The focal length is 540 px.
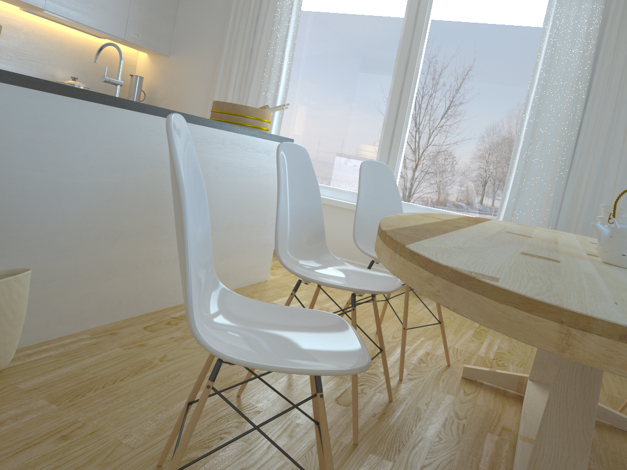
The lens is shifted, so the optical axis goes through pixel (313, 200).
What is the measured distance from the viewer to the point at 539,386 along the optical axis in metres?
2.27

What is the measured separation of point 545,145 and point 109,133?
2.93 meters

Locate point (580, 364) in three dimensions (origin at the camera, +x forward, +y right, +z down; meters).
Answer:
(1.13, 0.56, 0.34)

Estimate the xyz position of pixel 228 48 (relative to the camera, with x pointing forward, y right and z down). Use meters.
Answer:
(4.89, -0.76, -1.37)

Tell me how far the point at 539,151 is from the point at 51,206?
3155mm

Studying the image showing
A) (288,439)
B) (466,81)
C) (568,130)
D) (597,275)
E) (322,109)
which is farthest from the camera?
(322,109)

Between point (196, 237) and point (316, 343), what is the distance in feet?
1.21

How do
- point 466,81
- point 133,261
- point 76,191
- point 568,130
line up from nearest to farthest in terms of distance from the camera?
point 76,191
point 133,261
point 568,130
point 466,81

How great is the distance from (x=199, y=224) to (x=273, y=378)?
3.35ft

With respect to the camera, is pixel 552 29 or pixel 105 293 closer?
pixel 105 293

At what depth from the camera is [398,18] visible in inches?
173

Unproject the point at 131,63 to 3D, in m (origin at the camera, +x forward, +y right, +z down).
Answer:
(5.33, -1.79, -1.35)

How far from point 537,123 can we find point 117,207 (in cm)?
292

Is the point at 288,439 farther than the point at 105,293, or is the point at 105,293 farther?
the point at 105,293

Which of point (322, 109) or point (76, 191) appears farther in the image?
point (322, 109)

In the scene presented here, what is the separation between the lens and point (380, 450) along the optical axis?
5.57ft

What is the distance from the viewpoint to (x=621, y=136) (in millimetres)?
3621

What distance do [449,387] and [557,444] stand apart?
1216 millimetres

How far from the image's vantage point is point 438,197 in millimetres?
4271

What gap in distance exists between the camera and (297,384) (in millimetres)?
2069

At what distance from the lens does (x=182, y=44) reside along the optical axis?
5160mm

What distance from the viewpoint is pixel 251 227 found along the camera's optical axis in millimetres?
3270

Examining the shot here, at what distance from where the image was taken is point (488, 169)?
13.5ft
